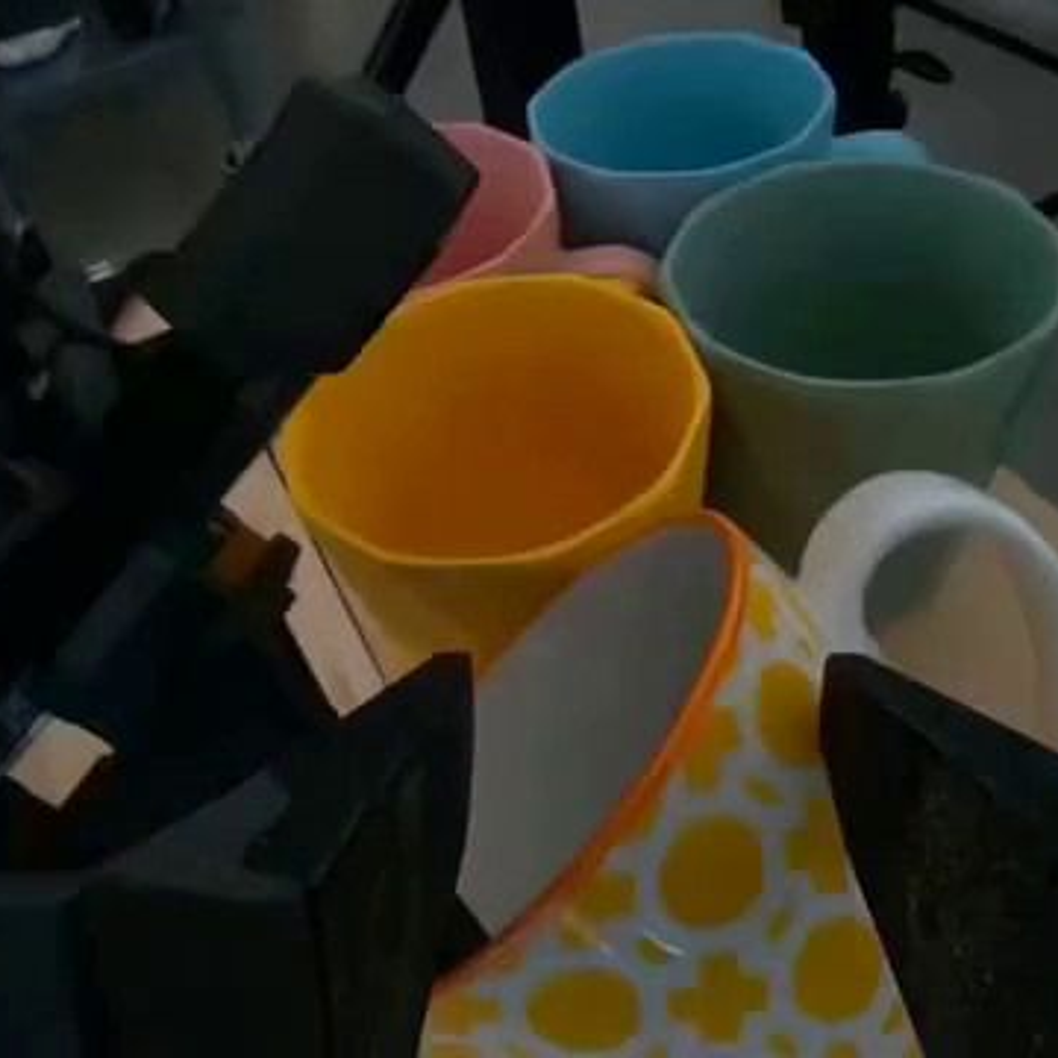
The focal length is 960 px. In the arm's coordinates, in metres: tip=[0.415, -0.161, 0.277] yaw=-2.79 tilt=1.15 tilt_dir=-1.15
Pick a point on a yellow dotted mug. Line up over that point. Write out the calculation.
Yellow dotted mug: at (662, 894)
Spot straight below the gripper: (668, 705)
Gap right in the picture ~ -0.002 m
Gap up in the picture ~ -0.018 m
Picture right, in the arm's axes = (cos(yaw), sin(yaw)) = (cos(-2.79), sin(-2.79)) = (-0.939, -0.344)
Picture up, in the arm's axes = (-sin(yaw), cos(yaw)) = (0.344, -0.939)
Move = gap right * picture right + gap up * picture up = -0.002 * (-0.939, -0.344) + (-0.018) * (0.344, -0.939) = (-0.004, 0.018) m
New position = tip + move = (0.415, -0.161) + (-0.004, 0.018) = (0.411, -0.143) m
Distance to move = sqrt((-0.004)**2 + 0.018**2) = 0.018 m
Lined up already (within 0.02 m)? 0.018 < 0.02, so yes
